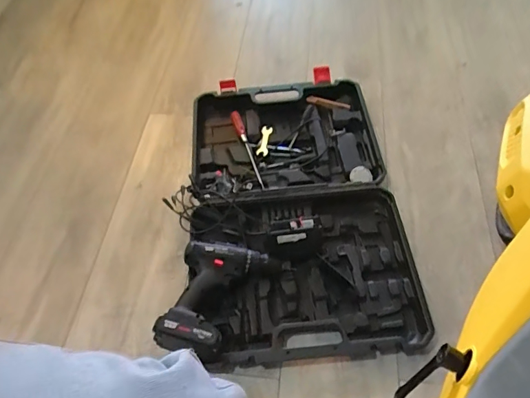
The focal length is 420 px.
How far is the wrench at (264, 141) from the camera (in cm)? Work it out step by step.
Edges: (269, 126), (263, 157)
Real span across the line of sight ~ 7.3 cm
Apparent span = sqrt((269 - 263)**2 + (157 - 126)**2) = 32 px
Distance = focal length * real span / apparent span = 420 * 7.3 / 32 = 95.8 cm
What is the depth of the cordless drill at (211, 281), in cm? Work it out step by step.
Edges: (248, 248), (202, 361)
Real span across the line of sight ~ 21.2 cm
Apparent span = sqrt((248 - 202)**2 + (361 - 248)**2) = 122 px
Distance = focal length * real span / apparent span = 420 * 21.2 / 122 = 73.0 cm
